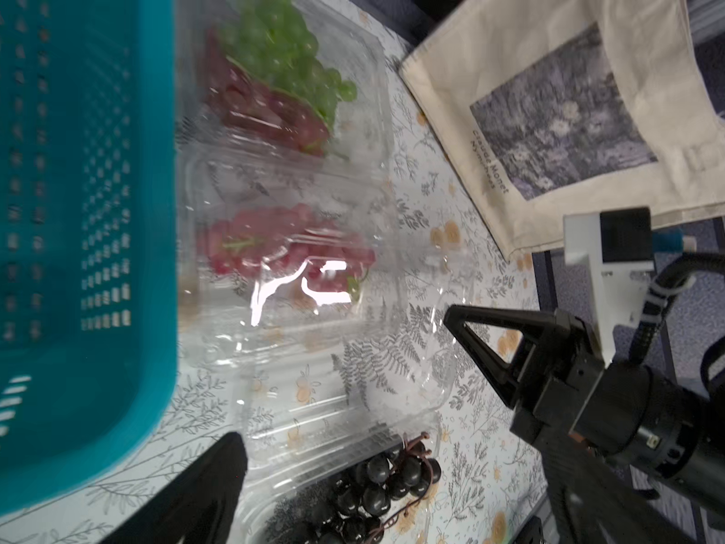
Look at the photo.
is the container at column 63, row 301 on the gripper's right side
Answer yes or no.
no
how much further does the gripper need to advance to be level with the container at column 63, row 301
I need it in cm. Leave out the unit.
9.1
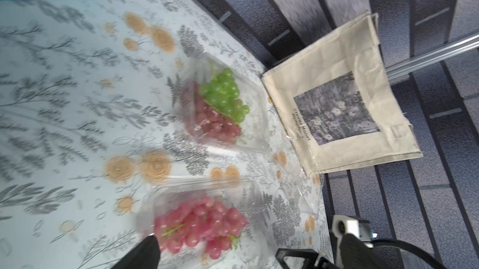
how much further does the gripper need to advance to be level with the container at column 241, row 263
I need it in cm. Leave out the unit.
13.5
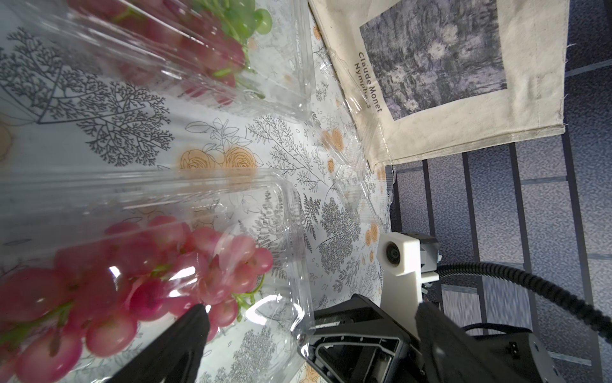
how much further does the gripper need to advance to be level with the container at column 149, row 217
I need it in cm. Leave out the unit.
5.5
